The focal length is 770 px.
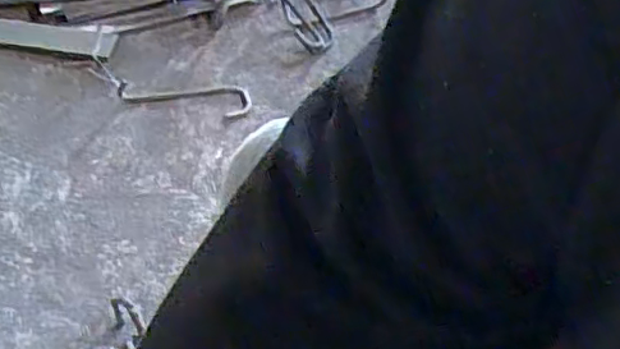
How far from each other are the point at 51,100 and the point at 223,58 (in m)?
0.27

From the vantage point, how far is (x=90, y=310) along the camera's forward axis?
93.6 centimetres

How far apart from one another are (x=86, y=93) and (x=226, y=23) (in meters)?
0.26

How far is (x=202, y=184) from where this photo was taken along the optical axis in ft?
3.45

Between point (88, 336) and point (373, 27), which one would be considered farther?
point (373, 27)

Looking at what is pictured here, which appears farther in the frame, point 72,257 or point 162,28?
point 162,28

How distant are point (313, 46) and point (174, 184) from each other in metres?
0.35

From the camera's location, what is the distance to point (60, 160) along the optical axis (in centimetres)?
107.7

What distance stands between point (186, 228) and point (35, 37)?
455 millimetres

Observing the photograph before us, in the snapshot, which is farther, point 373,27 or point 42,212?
point 373,27

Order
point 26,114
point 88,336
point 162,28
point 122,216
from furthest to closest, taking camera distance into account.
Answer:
point 162,28, point 26,114, point 122,216, point 88,336

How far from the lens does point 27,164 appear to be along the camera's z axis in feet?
3.51

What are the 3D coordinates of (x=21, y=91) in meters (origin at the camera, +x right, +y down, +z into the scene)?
(-0.444, -0.128, 1.157)

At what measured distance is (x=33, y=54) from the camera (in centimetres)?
121.0

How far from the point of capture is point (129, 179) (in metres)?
1.06

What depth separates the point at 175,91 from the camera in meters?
1.18

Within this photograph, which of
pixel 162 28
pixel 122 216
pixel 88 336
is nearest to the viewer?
pixel 88 336

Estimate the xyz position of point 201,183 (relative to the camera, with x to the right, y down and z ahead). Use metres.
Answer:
(-0.150, 0.012, 1.054)

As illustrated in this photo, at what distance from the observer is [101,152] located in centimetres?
108.7

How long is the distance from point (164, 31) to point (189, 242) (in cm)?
41.6

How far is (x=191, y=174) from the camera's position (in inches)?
41.80

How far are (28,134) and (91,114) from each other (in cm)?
9.5

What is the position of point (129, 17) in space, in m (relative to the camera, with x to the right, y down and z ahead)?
(-0.294, -0.257, 1.242)
